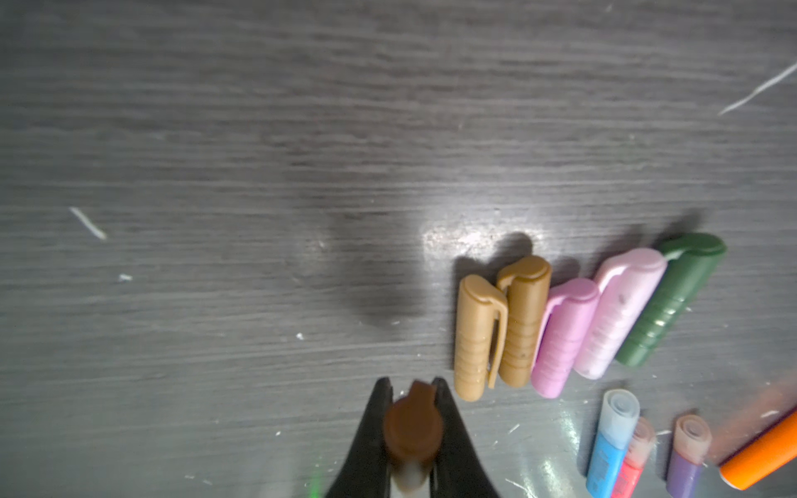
Prompt: how wide would u say the brown cap seen at (413, 421) is
[a] 1.1 in [b] 0.6 in
Response: [b]

Prompt: Figure out whether the green cap seen at (695, 251) or the brown cap seen at (413, 421) is nearer the camera.
[a] the brown cap [b] the green cap
Response: [a]

